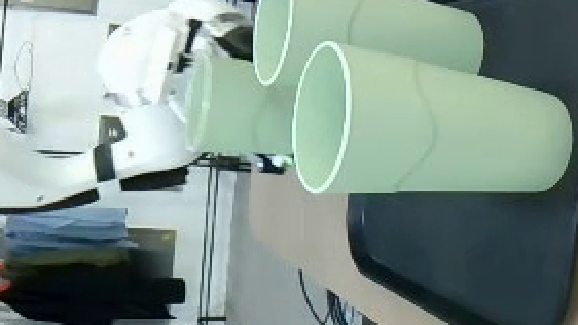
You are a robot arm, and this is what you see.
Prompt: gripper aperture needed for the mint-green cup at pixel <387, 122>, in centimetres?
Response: 7.1 cm

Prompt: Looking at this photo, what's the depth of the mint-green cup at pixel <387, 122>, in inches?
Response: 15.2 in

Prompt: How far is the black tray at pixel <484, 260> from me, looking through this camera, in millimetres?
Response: 537 mm

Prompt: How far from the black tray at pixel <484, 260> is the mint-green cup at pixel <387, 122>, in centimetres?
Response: 18.7 cm

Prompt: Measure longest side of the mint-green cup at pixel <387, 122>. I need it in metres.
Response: 0.171 m

